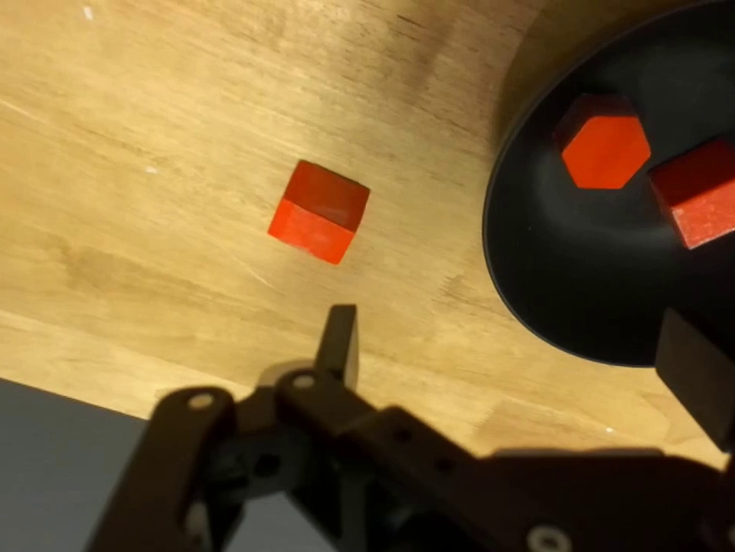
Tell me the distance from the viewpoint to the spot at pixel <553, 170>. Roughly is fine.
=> 0.28 m
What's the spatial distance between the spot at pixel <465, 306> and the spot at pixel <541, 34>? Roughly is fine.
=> 0.16 m
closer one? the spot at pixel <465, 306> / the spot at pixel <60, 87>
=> the spot at pixel <60, 87>
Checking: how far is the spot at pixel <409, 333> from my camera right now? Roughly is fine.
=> 0.36 m
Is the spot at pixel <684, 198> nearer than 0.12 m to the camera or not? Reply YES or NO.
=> NO
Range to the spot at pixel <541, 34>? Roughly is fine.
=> 0.25 m
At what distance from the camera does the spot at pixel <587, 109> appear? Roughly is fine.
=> 0.24 m
